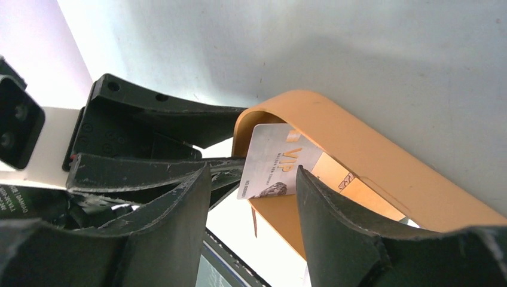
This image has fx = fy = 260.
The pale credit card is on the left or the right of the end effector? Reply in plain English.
Pretty sure it's right.
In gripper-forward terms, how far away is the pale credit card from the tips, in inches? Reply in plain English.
Approximately 0.9 inches.
